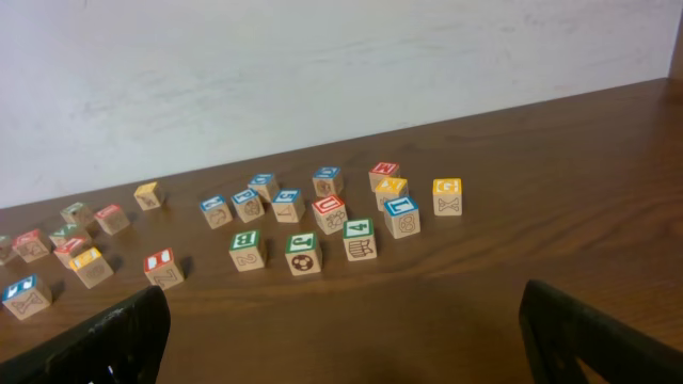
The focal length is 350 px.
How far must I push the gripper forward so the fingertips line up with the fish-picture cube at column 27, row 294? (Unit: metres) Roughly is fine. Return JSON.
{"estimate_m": 0.21}
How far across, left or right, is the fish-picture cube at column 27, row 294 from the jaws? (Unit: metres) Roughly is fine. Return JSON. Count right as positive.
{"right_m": -0.34}
